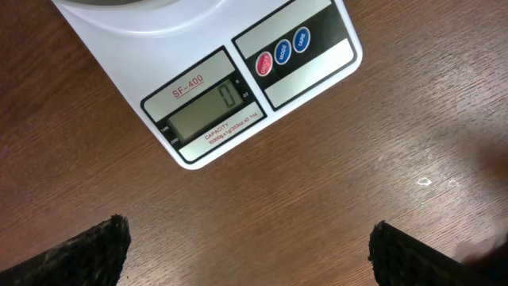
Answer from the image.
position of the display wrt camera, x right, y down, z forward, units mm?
(-23, -29, 176)
